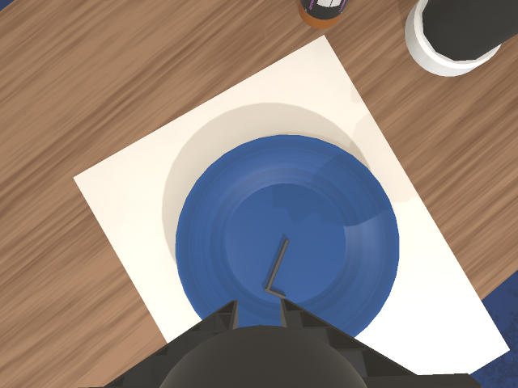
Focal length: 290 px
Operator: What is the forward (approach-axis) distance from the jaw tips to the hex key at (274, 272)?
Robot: Around 0.132 m forward.
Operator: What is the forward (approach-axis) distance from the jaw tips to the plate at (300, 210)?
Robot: Around 0.138 m forward.
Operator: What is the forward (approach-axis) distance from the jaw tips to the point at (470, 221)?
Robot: Around 0.142 m forward.
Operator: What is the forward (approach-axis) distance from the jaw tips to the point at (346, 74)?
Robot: Around 0.146 m forward.
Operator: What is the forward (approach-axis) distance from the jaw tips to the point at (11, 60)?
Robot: Around 0.147 m forward.
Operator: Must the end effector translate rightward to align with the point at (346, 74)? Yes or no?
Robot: yes
